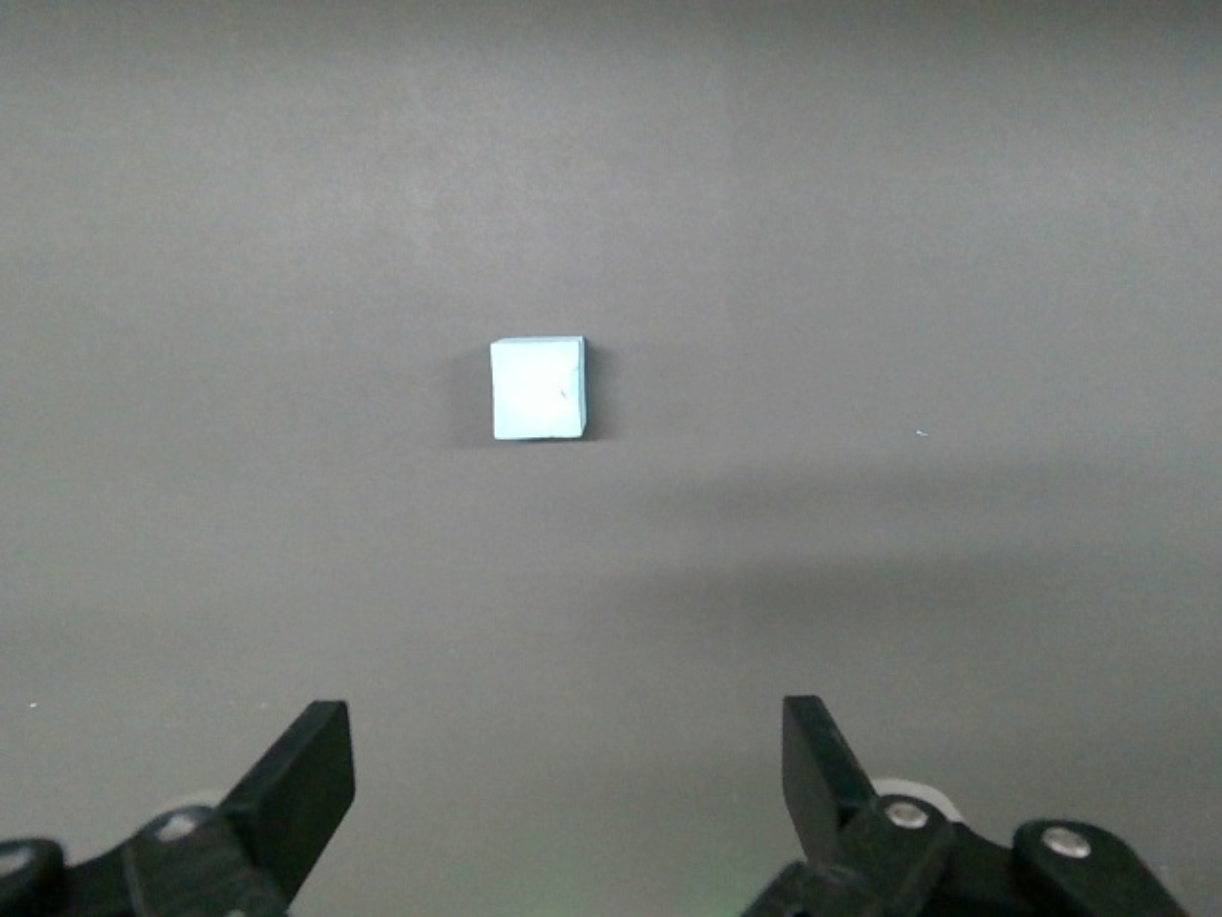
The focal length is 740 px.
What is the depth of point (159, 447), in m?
0.542
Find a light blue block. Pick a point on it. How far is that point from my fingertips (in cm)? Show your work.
Where the fingertips would meet: at (570, 746), depth ≈ 16.4 cm
Light blue block: at (537, 371), depth ≈ 49.9 cm
Forward = object depth − fingertip depth = 49.9 − 16.4 = 33.5 cm
Right of the fingertips ≈ -4.3 cm
Down from the fingertips ≈ -12.6 cm
Total distance = √(forward² + right² + down²) = √(33.5² + (-4.3)² + (-12.6)²) = 36.0 cm
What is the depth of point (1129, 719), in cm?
57.1
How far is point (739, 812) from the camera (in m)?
0.591
